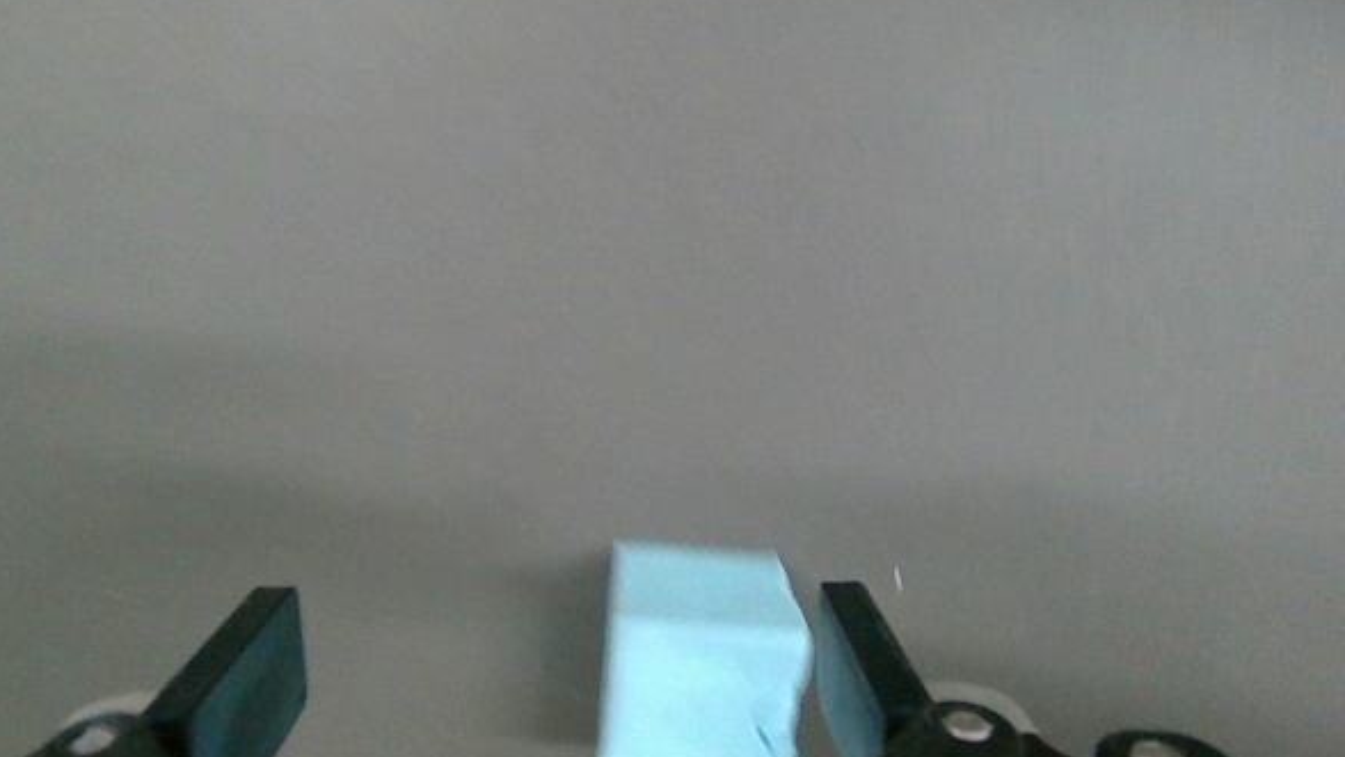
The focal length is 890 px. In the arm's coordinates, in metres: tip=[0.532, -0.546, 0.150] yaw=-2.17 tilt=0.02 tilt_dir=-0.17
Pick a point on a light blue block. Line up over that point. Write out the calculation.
Light blue block: at (707, 657)
Going straight down, the gripper lands at: (595, 453)
Error right in the picture ≈ 0.035 m
Error up in the picture ≈ -0.055 m
Picture right, in the arm's axes = (cos(yaw), sin(yaw)) = (cos(-2.17), sin(-2.17)) = (-0.564, -0.826)
Picture up, in the arm's axes = (-sin(yaw), cos(yaw)) = (0.826, -0.564)
Move = error right * picture right + error up * picture up = 0.035 * (-0.564, -0.826) + (-0.055) * (0.826, -0.564) = (-0.065, 0.002) m
Target = tip + move = (0.532, -0.546) + (-0.065, 0.002) = (0.467, -0.544) m
Length of the move = sqrt((-0.065)^2 + 0.002^2) = 0.065 m
Already lined up (within 0.02 m)? 0.065 >= 0.02, so no
